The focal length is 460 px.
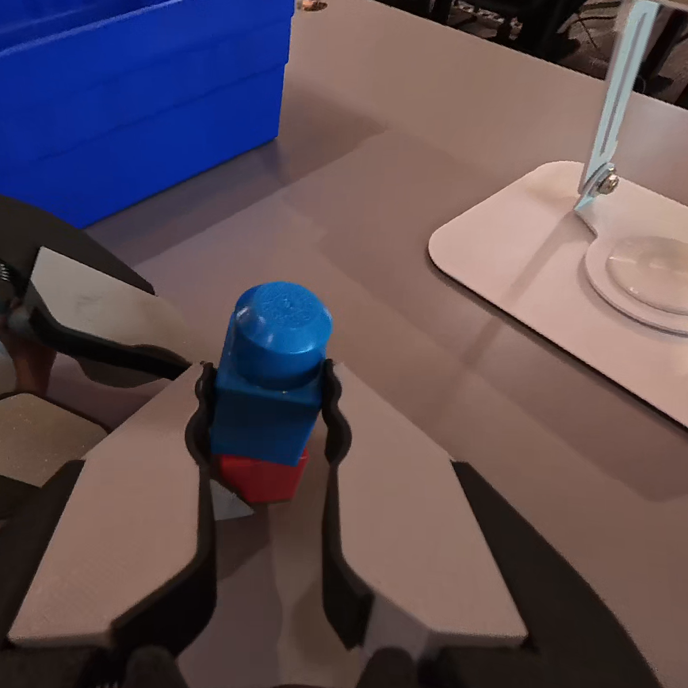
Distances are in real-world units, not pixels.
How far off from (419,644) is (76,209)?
309 mm

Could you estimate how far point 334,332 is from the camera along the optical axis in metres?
0.257

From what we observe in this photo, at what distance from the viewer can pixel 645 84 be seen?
7.400 feet

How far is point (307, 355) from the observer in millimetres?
123

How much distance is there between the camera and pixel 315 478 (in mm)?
197

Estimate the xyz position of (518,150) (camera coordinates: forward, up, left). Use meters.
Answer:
(0.401, 0.139, -0.122)

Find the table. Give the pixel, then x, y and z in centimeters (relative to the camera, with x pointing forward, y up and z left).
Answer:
(511,423), at (23.1, -4.0, -7.5)

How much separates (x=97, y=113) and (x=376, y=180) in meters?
0.187

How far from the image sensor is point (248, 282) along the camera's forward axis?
0.908 feet

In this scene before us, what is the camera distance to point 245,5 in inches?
11.63

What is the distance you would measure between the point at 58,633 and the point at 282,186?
1.076 feet

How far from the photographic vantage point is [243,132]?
1.156 feet

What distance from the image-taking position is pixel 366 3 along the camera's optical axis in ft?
1.963

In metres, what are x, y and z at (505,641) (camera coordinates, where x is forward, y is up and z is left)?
(0.062, -0.041, -0.021)
